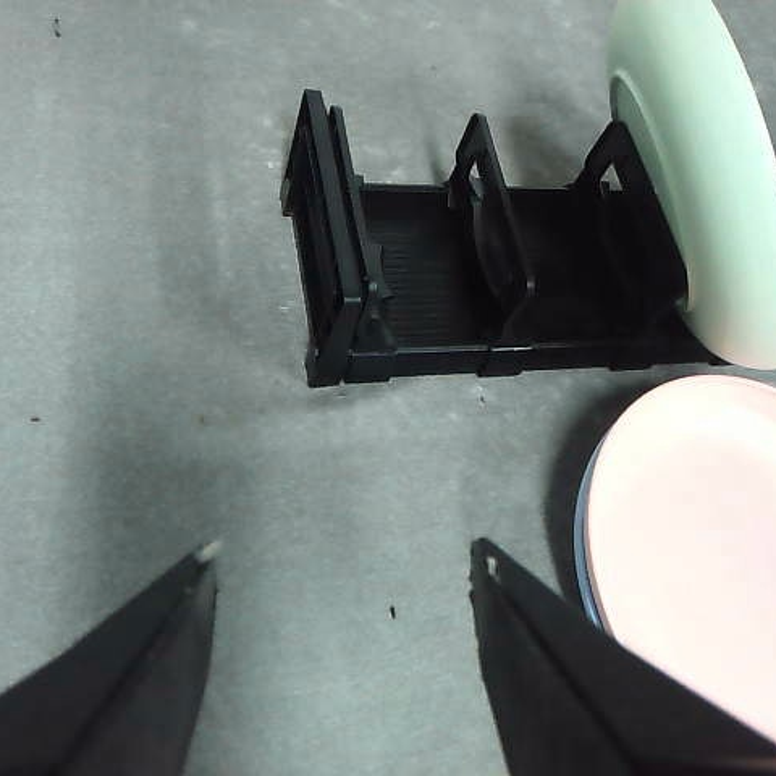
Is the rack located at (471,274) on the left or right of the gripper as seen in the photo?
Right.

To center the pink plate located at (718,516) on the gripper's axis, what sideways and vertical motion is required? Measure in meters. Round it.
Right by 0.19 m, down by 0.12 m.

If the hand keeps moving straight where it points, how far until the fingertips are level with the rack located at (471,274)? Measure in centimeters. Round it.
30 cm.

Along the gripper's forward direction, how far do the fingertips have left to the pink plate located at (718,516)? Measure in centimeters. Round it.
23 cm.

